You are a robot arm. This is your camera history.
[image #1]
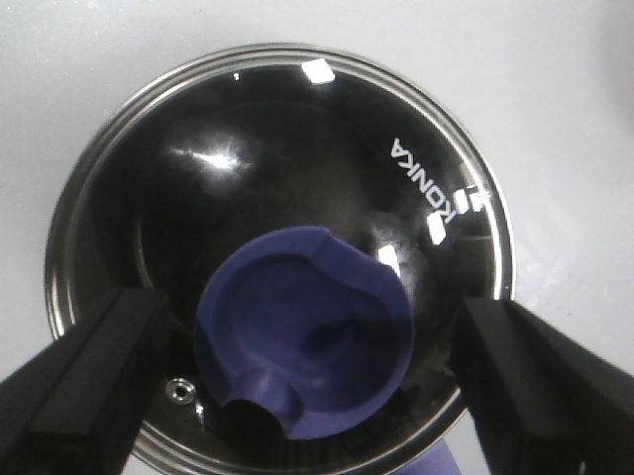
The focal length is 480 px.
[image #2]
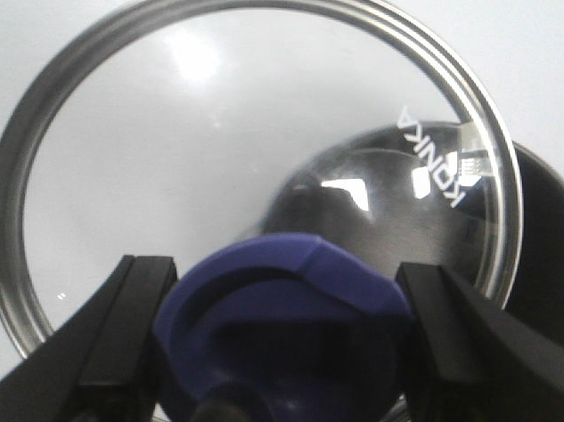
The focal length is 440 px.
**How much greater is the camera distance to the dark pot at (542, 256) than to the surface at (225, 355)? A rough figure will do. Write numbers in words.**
sixteen centimetres

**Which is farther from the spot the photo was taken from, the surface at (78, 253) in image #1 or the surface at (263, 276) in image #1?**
the surface at (78, 253) in image #1

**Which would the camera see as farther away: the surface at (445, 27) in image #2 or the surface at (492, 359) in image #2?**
the surface at (445, 27) in image #2

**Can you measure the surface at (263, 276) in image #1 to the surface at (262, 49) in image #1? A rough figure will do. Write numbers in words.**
eight centimetres

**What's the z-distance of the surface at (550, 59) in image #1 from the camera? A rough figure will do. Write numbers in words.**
twenty-eight centimetres

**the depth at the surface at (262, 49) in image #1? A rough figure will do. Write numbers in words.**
seventeen centimetres

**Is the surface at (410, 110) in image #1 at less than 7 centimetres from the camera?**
no

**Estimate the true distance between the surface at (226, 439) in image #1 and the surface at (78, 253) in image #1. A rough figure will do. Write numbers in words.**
nine centimetres

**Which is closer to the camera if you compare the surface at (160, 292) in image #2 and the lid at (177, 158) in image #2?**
the surface at (160, 292) in image #2

